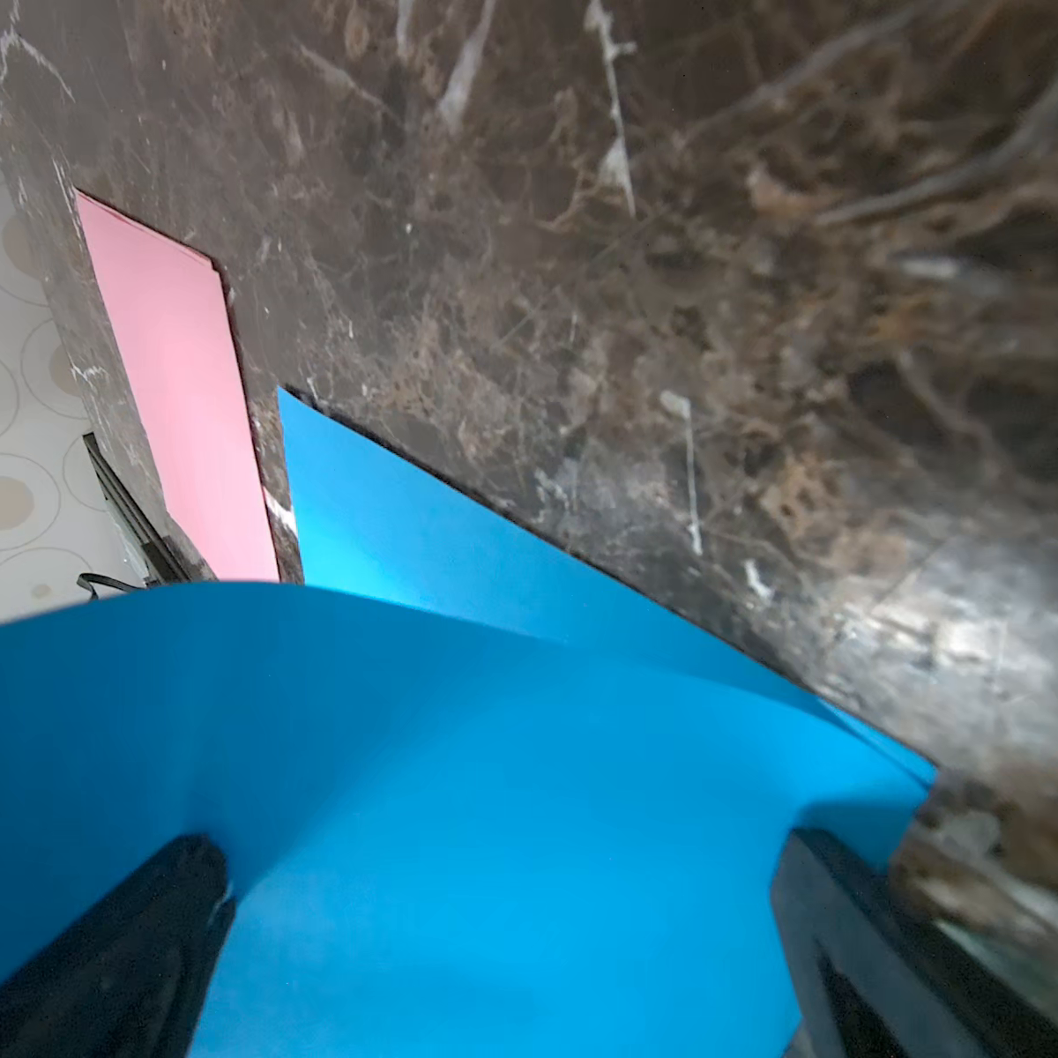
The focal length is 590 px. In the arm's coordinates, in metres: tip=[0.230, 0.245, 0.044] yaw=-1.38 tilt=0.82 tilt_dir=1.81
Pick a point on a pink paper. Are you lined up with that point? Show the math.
Pink paper: pixel (160, 284)
Going straight down, the gripper lands at: (641, 735)
Error right in the image ≈ -0.249 m
Error up in the image ≈ 0.053 m
Image right, in the arm's axes = (cos(yaw), sin(yaw)) = (cos(-1.38), sin(-1.38)) = (0.190, -0.982)
Image up, in the arm's axes = (-sin(yaw), cos(yaw)) = (0.982, 0.190)
Move = error right · image right + error up · image up = -0.249 · (0.190, -0.982) + 0.053 · (0.982, 0.190) = (0.005, 0.255) m
New position = tip + move = (0.230, 0.245) + (0.005, 0.255) = (0.235, 0.500) m
Length of the move = √(0.005² + 0.255²) = 0.255 m
Lined up (within 0.02 m)? 0.255 ≥ 0.02, so no
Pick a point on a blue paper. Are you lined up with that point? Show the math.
Blue paper: pixel (401, 541)
Going straight down, the gripper lands at: (641, 735)
Error right in the image ≈ -0.080 m
Error up in the image ≈ 0.007 m
Image right, in the arm's axes = (cos(yaw), sin(yaw)) = (cos(-1.38), sin(-1.38)) = (0.190, -0.982)
Image up, in the arm's axes = (-sin(yaw), cos(yaw)) = (0.982, 0.190)
Move = error right · image right + error up · image up = -0.080 · (0.190, -0.982) + 0.007 · (0.982, 0.190) = (-0.008, 0.080) m
New position = tip + move = (0.230, 0.245) + (-0.008, 0.080) = (0.222, 0.325) m
Length of the move = √((-0.008)² + 0.080²) = 0.080 m
Lined up (within 0.02 m)? 0.080 ≥ 0.02, so no
